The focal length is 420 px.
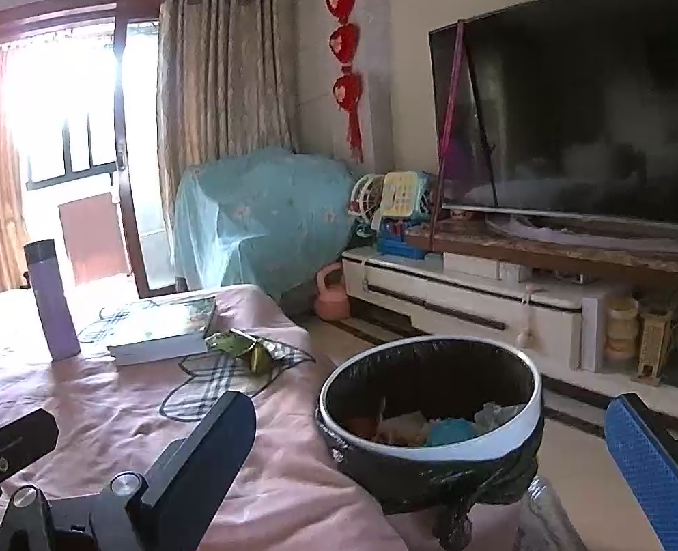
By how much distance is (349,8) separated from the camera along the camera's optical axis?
1892mm

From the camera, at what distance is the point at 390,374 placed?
1.488 feet

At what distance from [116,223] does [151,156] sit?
1358 mm

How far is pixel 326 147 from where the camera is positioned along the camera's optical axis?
8.249 ft

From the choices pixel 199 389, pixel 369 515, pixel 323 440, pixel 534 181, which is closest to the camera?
pixel 369 515

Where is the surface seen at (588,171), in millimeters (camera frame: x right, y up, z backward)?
(721, 312, -1049)

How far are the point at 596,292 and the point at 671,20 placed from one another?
2.619ft

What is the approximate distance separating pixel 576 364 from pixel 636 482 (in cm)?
111.6

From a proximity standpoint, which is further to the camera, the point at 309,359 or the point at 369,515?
the point at 309,359

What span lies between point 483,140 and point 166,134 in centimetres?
190.1

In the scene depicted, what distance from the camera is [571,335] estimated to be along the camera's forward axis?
0.987 m

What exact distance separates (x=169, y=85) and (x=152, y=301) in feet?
6.668

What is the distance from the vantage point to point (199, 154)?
252.7cm

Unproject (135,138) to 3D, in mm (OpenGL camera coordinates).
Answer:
(-1361, 859, -2407)

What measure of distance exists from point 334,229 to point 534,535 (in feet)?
5.394

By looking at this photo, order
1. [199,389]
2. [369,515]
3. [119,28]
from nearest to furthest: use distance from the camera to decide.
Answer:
[369,515], [199,389], [119,28]

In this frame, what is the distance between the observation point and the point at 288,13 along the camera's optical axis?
2585 mm

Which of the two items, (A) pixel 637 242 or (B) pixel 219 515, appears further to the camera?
(A) pixel 637 242

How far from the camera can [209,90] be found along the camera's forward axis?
243.7 centimetres

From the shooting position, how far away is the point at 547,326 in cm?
105.0

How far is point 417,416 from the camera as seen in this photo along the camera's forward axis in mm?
459

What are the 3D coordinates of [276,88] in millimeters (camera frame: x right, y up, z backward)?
(-471, 1263, -2671)

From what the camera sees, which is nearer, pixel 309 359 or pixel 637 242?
pixel 309 359
